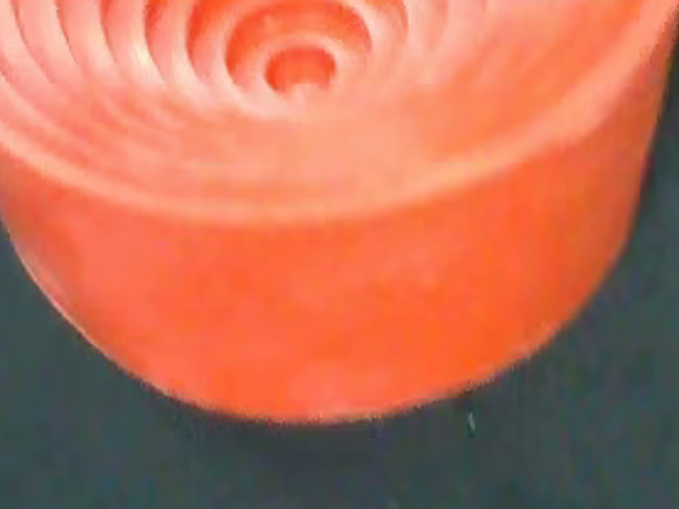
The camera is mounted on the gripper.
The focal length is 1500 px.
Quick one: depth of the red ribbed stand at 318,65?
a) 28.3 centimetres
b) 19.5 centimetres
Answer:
b
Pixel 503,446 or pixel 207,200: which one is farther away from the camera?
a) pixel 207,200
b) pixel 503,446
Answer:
b
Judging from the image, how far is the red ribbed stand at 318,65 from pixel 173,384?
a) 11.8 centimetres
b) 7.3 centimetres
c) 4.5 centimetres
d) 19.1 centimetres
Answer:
c
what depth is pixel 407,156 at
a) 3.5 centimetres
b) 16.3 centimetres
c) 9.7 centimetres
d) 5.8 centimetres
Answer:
b
